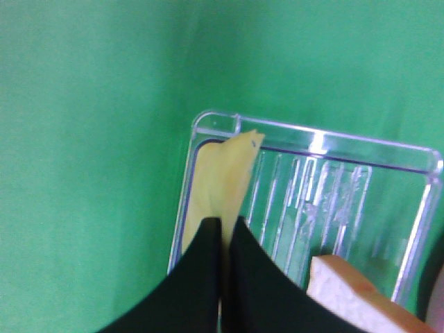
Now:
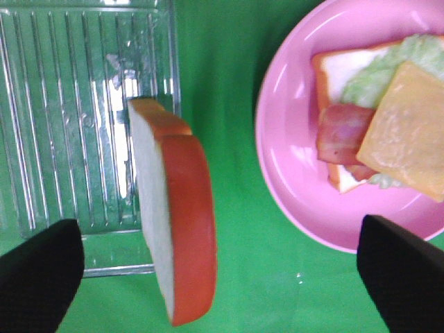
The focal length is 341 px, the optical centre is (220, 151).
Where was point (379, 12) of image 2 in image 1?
out of view
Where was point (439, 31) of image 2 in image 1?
out of view
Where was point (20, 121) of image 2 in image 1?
hidden
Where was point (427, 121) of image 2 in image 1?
out of view
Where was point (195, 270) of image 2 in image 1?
out of view
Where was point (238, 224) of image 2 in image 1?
out of view
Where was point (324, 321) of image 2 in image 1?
out of view
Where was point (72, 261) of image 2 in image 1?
on the gripper
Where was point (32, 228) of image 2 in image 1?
out of view
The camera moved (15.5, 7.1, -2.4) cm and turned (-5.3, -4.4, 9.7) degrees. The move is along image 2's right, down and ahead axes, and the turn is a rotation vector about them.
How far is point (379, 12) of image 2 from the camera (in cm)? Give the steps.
In image 1: out of view, so can't triangulate
Depth ≈ 25.8 cm
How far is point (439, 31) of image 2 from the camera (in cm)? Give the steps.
In image 1: out of view, so can't triangulate
Depth ≈ 26.4 cm
